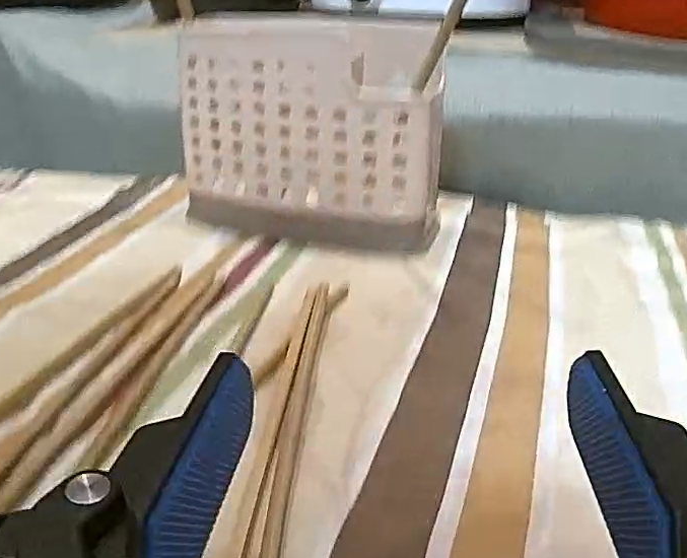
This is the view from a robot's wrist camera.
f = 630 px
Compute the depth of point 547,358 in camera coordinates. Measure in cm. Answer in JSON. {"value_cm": 30.3}
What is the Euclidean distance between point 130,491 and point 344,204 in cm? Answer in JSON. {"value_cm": 33.8}
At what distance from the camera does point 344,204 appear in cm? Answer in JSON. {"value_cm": 41.2}
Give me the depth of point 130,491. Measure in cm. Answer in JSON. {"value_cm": 8.5}
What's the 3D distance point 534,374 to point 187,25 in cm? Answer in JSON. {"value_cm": 31.4}
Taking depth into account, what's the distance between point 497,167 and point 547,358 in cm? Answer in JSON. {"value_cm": 26.5}
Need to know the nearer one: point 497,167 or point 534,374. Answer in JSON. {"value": "point 534,374"}
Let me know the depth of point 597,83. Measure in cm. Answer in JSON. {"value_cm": 51.0}
